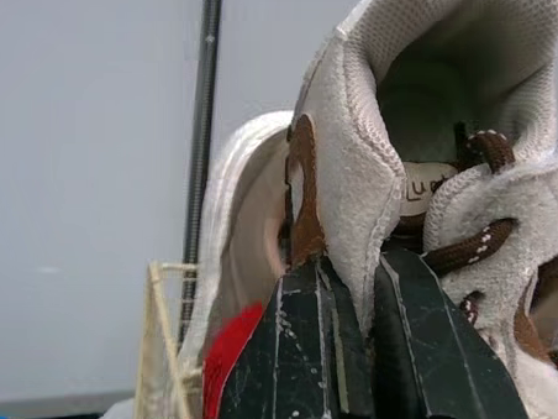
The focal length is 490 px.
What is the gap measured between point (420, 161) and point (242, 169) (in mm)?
93

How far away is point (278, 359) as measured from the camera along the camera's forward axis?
0.062 m

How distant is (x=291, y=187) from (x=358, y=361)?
0.167ft

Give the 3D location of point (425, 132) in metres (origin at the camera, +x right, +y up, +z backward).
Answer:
(0.033, 0.017, -0.109)

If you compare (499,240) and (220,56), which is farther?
(220,56)

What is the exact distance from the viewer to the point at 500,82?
99mm

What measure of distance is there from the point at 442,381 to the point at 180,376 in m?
0.161

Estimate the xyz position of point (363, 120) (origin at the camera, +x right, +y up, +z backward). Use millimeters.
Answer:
(14, 15, -81)

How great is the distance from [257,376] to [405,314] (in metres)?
0.022

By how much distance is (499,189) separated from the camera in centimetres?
8.5

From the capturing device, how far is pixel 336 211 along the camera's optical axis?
8.2 cm

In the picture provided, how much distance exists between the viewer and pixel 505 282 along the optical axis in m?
0.083

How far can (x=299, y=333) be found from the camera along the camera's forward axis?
2.55 inches

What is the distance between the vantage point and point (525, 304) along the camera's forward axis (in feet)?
0.285

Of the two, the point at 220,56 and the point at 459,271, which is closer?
the point at 459,271

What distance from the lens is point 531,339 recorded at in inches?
3.37

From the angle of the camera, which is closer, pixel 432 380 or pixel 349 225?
pixel 432 380
